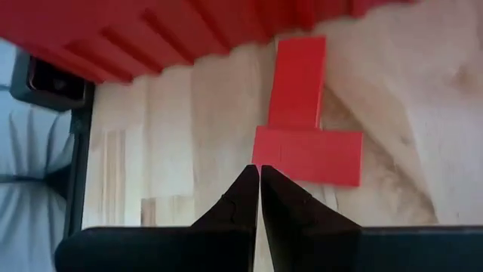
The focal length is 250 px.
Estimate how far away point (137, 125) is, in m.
0.207
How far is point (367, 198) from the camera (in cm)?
13.4
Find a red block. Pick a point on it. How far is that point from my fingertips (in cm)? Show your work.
Where the fingertips would meet: pixel (264, 177), depth ≈ 10.9 cm
Red block: pixel (315, 155), depth ≈ 13.3 cm
Ahead = object depth - fingertip depth = 13.3 - 10.9 = 2.4 cm
Right of the fingertips ≈ 3.1 cm
Down from the fingertips ≈ -0.8 cm
Straight-line distance = √(ahead² + right² + down²) = √(2.4² + 3.1² + (-0.8)²) = 4.0 cm
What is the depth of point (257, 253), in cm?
14.8
